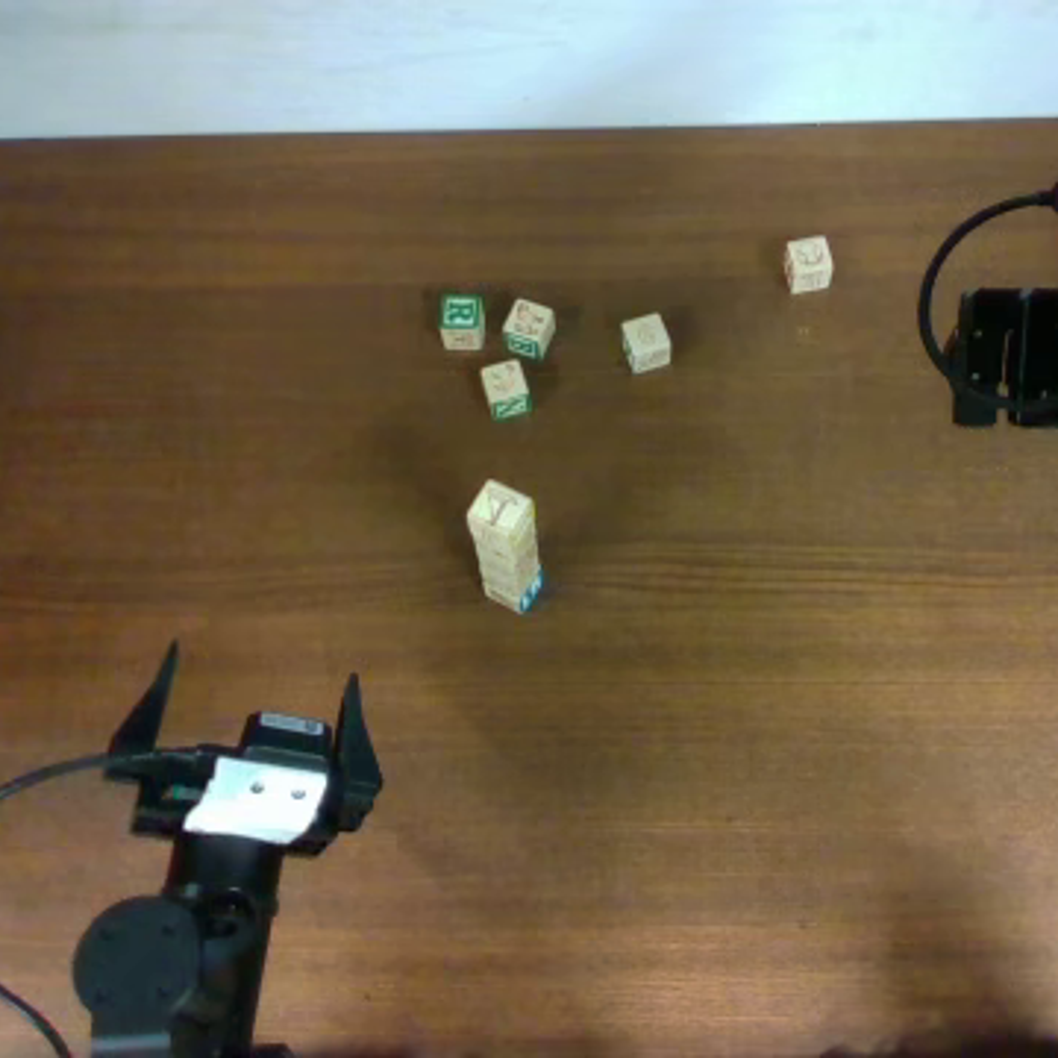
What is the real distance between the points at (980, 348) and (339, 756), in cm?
42.0
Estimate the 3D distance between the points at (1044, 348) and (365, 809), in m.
0.431
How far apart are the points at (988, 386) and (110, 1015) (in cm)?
50.0
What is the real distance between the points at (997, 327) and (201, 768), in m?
0.461
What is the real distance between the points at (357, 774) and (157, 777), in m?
0.102
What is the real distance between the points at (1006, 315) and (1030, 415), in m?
0.052
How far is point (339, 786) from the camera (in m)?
0.741
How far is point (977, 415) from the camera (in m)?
0.668
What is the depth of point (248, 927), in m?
0.678
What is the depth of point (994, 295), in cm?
65.5
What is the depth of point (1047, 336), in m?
0.641
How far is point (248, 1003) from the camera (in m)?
0.667
